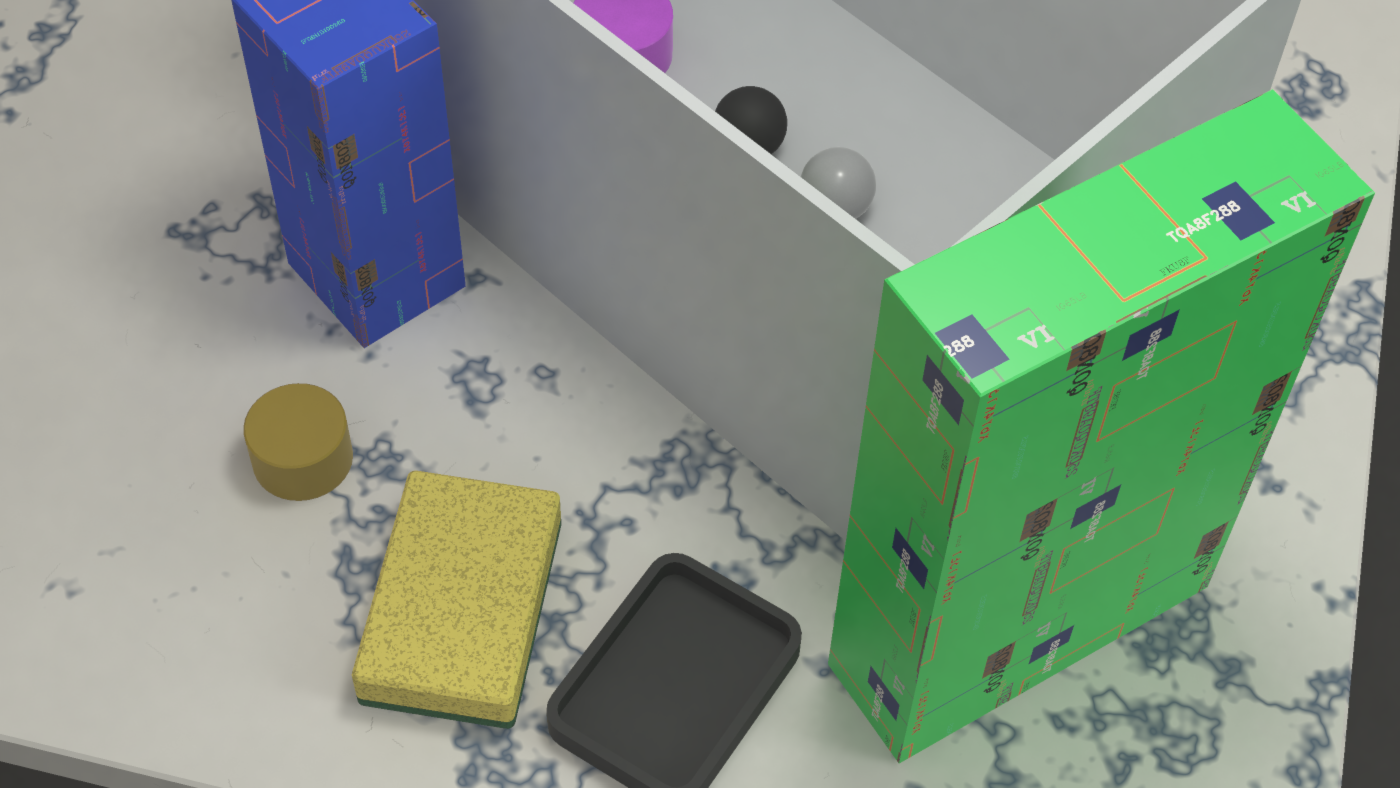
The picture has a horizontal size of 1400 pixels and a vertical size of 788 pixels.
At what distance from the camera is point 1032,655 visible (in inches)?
39.05

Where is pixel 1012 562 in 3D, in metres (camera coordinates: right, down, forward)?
(0.125, 0.067, 0.893)

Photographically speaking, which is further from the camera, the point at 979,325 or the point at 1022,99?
the point at 1022,99

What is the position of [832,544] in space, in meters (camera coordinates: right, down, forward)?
(0.063, 0.072, 1.067)

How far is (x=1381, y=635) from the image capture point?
1.78 metres

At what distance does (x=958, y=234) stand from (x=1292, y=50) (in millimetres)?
241

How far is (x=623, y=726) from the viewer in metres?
1.01

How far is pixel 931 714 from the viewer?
0.98 meters

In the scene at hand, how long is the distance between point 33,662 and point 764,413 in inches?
14.02

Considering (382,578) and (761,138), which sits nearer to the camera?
(382,578)

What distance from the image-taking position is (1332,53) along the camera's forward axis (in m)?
1.25

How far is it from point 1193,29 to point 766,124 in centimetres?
22.9

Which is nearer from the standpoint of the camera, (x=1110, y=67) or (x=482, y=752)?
(x=482, y=752)

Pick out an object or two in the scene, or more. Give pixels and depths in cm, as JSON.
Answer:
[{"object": "sponge", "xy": [458, 600], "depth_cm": 101.5}]

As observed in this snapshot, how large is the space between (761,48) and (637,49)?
0.08m

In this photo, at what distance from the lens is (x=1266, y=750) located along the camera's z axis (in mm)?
1011

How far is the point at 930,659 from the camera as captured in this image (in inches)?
36.40

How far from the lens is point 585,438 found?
3.603 ft
